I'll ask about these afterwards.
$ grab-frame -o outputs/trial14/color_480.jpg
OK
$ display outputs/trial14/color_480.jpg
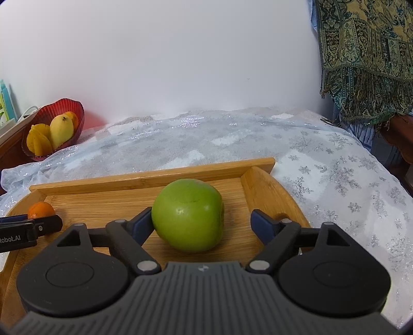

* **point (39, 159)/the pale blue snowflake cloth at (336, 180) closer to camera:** pale blue snowflake cloth at (336, 180)
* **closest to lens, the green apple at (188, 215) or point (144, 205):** green apple at (188, 215)
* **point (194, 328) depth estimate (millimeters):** 32
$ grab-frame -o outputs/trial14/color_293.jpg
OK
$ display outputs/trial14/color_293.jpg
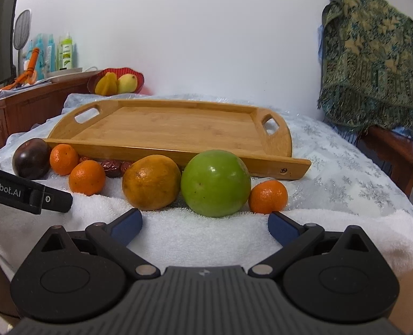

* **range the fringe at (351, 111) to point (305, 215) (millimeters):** 647
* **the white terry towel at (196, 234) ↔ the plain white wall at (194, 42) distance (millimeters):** 740
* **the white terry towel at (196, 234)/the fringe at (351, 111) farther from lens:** fringe
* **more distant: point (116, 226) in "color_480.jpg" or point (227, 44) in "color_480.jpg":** point (227, 44) in "color_480.jpg"
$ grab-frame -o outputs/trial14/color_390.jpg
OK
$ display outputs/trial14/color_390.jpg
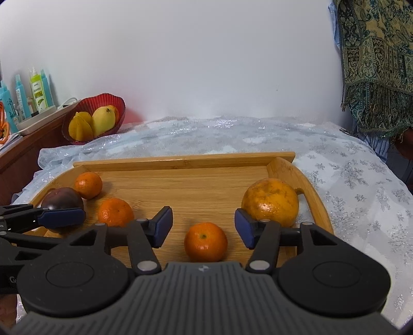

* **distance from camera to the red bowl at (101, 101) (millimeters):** 550
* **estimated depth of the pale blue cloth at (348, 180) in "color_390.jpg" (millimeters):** 224
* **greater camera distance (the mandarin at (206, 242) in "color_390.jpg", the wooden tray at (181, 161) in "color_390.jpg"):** wooden tray
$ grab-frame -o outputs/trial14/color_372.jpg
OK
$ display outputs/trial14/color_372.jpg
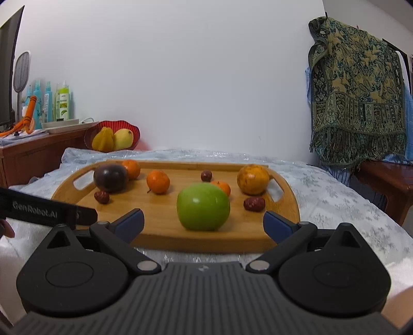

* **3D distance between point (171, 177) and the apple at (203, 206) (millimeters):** 201
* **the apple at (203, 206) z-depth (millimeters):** 185
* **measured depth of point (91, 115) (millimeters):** 770
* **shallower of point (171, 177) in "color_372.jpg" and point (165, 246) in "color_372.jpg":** point (165, 246) in "color_372.jpg"
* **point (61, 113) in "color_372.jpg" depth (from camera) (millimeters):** 624
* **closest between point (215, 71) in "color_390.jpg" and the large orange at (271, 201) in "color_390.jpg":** large orange at (271, 201) in "color_390.jpg"
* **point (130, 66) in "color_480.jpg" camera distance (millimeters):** 455
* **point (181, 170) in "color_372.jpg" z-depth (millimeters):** 414
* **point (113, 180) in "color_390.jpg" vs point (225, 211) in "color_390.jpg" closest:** point (225, 211) in "color_390.jpg"
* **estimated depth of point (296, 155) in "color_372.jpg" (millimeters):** 743
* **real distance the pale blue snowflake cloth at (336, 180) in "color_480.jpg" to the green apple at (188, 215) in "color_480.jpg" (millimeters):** 207
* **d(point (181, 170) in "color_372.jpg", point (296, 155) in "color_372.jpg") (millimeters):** 545
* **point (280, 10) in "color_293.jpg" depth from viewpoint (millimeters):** 544
